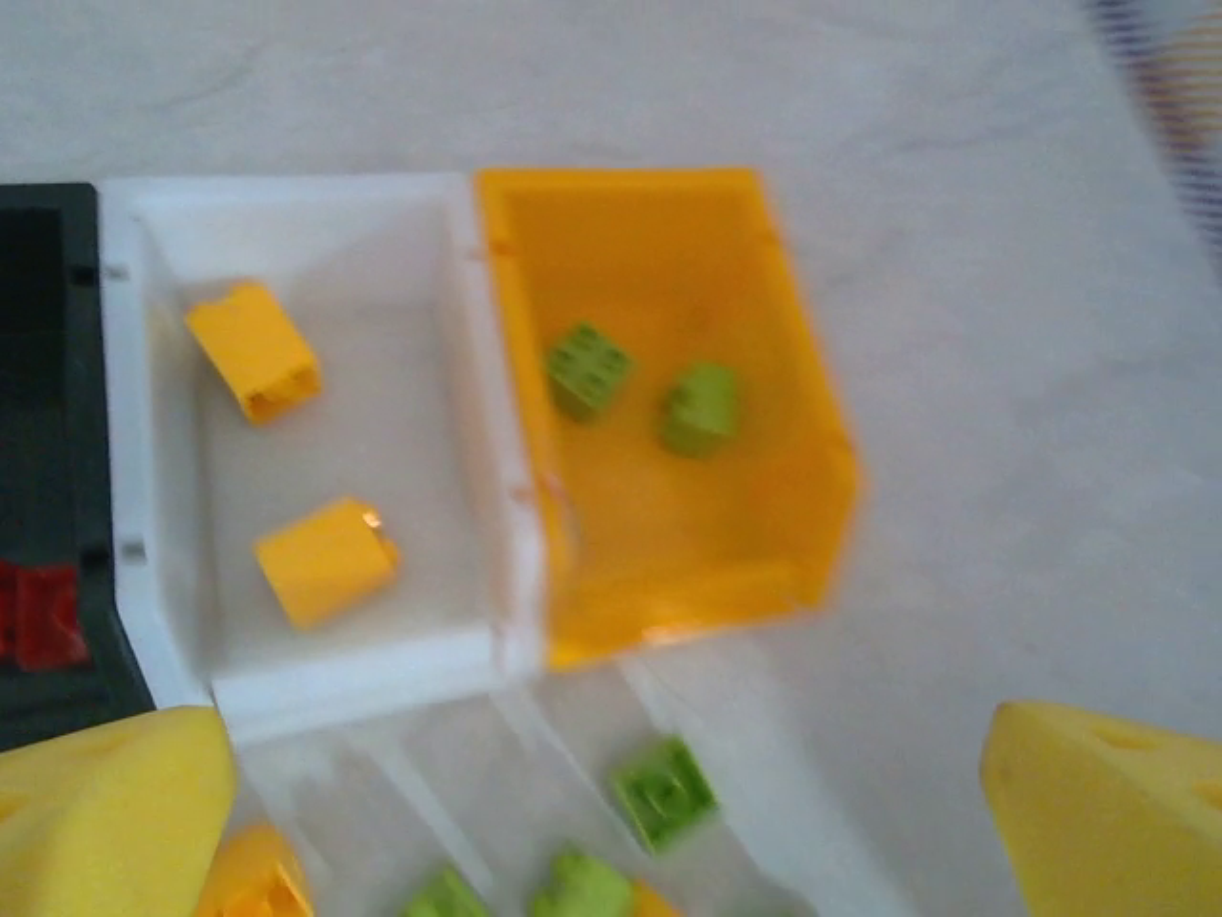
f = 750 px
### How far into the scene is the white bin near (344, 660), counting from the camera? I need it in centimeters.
24.3 cm

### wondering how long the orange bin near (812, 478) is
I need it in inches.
7.0 in

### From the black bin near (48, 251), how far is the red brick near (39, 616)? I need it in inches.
4.7 in

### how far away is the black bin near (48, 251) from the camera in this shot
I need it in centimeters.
24.7 cm

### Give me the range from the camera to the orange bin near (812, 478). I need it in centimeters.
29.0 cm

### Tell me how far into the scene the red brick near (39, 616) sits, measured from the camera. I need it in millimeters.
242 mm

